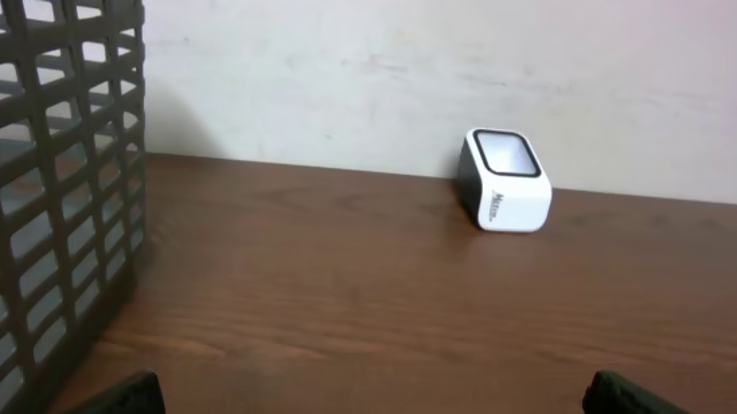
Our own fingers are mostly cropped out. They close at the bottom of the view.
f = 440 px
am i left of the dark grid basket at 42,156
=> No.
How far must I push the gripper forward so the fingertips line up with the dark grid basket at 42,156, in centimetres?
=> ~12.1 centimetres.
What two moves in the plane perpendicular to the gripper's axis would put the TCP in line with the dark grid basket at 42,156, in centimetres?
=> 14.7 centimetres to the left and 2.1 centimetres up.
